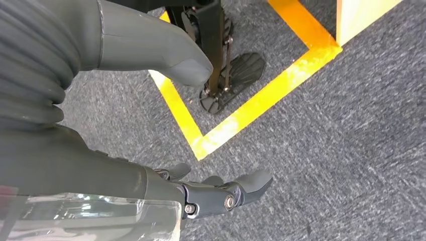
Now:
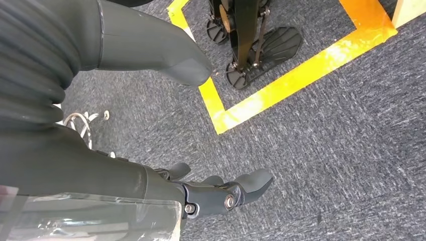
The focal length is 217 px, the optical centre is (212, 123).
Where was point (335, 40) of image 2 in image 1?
[294, 60]
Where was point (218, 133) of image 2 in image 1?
[199, 159]
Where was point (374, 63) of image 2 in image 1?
[329, 76]
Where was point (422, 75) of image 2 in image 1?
[369, 83]
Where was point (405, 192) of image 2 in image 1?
[379, 189]
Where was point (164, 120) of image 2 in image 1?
[143, 154]
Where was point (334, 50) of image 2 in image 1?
[294, 69]
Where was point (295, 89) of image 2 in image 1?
[265, 107]
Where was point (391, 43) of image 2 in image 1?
[339, 59]
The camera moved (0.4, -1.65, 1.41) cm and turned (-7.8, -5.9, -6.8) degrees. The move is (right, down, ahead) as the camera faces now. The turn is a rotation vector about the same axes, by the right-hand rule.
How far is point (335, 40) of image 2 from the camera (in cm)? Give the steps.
Same point in image 1: (294, 60)
Lens distortion: small
With the camera's turn undone = (294, 60) rotated by (7.8, 5.9, 6.8) degrees = (335, 35)
Parallax in y = 35 - 40 = -5 px, too small to triangulate
Depth by eye: about 66.7 cm
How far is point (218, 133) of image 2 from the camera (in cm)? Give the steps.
Same point in image 1: (199, 159)
Lens distortion: small
With the camera's turn undone = (199, 159) rotated by (7.8, 5.9, 6.8) degrees = (219, 129)
Parallax in y = 129 - 133 = -4 px, too small to triangulate
Depth by eye: about 91.2 cm
